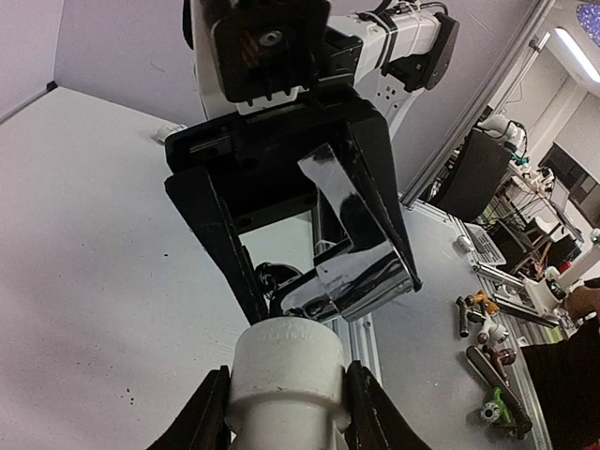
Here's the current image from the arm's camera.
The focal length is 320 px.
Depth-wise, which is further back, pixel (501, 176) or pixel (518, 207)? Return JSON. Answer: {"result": "pixel (518, 207)"}
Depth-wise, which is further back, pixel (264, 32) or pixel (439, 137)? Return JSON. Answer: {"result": "pixel (439, 137)"}
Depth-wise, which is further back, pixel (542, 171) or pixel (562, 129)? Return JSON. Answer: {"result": "pixel (562, 129)"}
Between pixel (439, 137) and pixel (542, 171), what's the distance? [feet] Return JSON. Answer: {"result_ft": 8.0}
